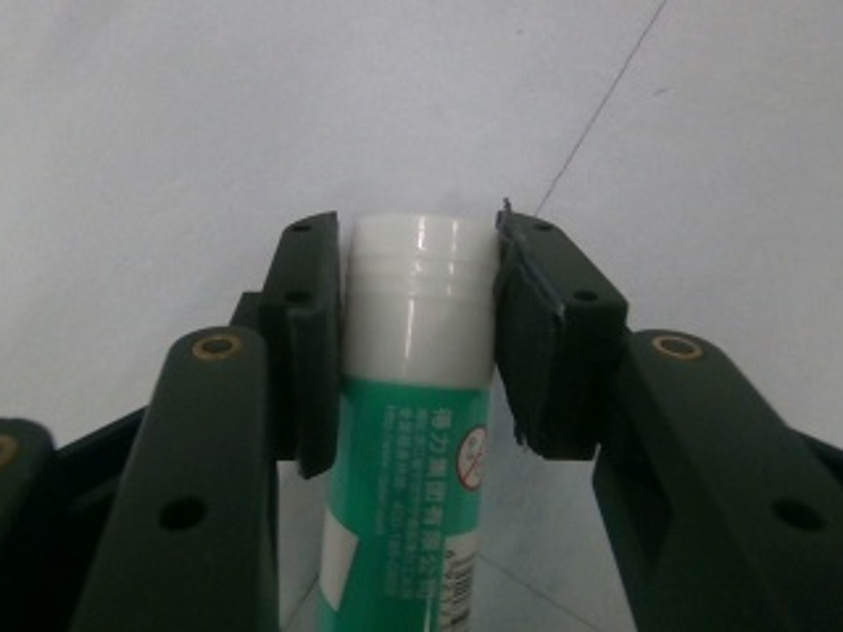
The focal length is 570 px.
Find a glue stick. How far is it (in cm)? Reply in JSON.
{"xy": [417, 396], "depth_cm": 7.7}
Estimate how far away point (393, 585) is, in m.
0.075
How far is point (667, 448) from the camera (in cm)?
6.2
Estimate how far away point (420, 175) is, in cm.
11.1
